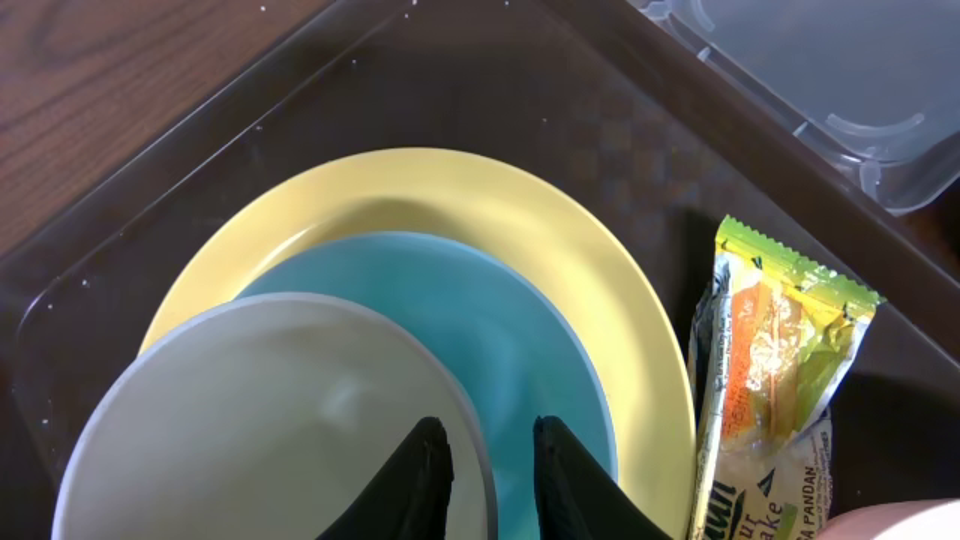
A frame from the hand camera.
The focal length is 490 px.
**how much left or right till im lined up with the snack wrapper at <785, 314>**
Probably 10 cm to the right.

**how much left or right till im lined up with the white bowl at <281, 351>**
Probably 4 cm to the left.

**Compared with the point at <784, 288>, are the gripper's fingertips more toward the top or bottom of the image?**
The gripper's fingertips are closer to the bottom edge than the point at <784, 288>.

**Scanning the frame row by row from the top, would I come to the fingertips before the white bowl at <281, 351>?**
No.

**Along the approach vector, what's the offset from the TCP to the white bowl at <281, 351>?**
I'd say 2 cm.

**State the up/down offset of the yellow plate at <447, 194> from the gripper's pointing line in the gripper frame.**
2 cm up relative to the gripper axis.

